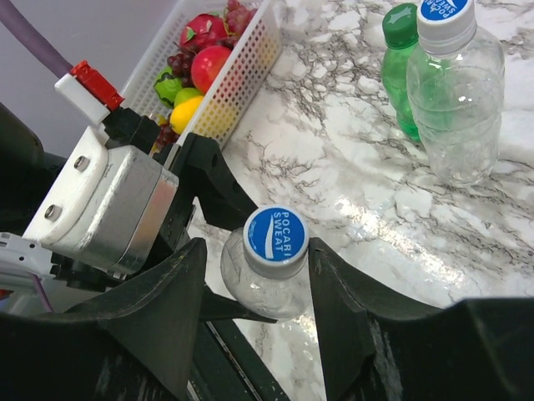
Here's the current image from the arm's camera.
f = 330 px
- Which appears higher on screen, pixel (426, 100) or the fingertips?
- Pixel (426, 100)
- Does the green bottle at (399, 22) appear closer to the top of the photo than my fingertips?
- Yes
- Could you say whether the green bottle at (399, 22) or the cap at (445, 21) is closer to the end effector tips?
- The cap
